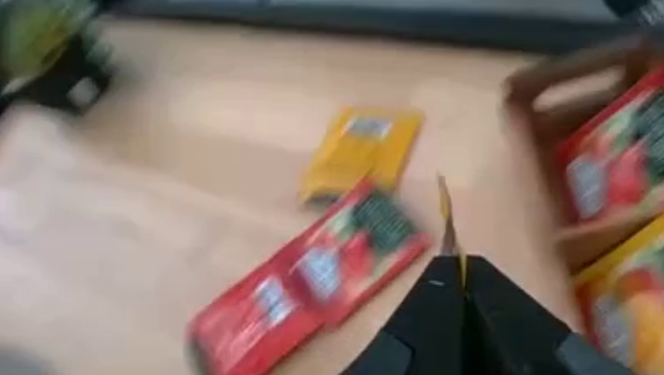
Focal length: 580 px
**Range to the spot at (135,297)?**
401 mm.

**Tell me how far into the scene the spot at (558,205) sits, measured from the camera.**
268 mm.

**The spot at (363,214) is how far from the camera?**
345 mm.

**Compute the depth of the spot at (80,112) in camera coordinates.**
555 mm.

